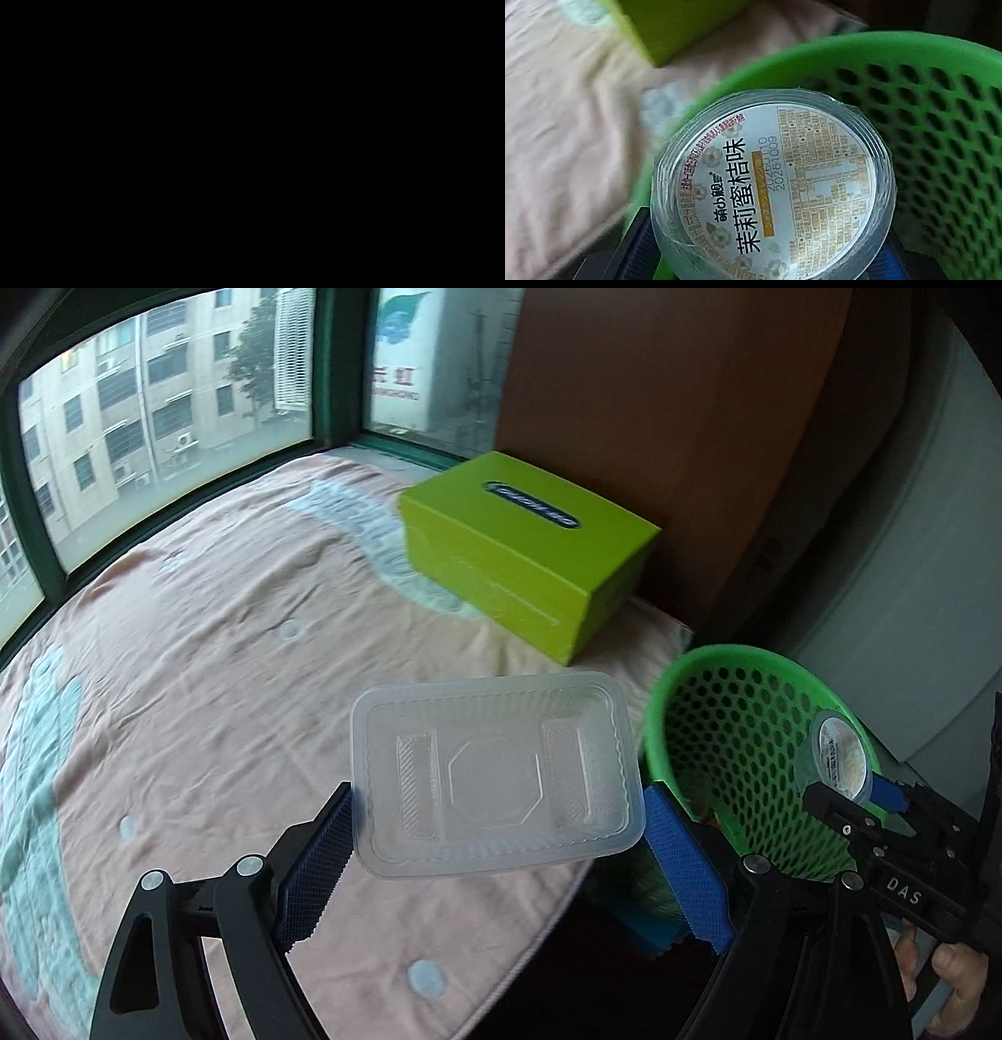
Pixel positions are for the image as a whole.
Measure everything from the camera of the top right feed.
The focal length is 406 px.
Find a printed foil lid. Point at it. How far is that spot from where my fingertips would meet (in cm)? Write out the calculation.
Where the fingertips would meet: at (764, 225), depth ≈ 12.9 cm
Printed foil lid: at (775, 198), depth ≈ 11.1 cm
Ahead = object depth − fingertip depth = 11.1 − 12.9 = -1.8 cm
Right of the fingertips ≈ 0.3 cm
Down from the fingertips ≈ -1.3 cm
Straight-line distance = √(ahead² + right² + down²) = √((-1.8)² + 0.3² + (-1.3)²) = 2.2 cm
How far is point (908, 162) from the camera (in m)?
0.329
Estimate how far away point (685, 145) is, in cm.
12.2
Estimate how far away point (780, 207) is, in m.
0.110
